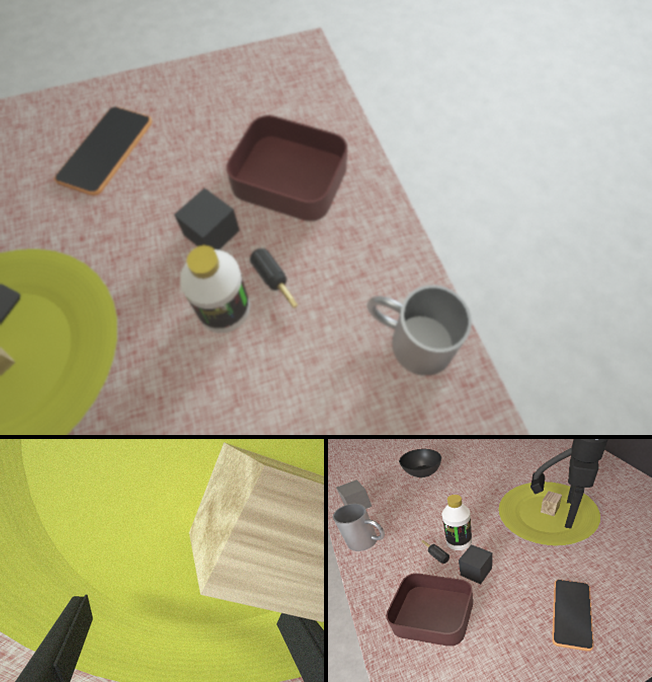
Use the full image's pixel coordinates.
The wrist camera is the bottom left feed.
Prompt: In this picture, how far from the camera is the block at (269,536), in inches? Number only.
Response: 2.2

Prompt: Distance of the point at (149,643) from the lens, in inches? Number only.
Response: 5.3

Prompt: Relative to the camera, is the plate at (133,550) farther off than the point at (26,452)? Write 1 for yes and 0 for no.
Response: 1

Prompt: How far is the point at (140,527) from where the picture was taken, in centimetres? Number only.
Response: 9.9

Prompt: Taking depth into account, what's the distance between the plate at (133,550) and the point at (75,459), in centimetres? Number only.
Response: 4.3

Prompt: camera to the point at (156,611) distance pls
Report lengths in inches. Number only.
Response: 5.0

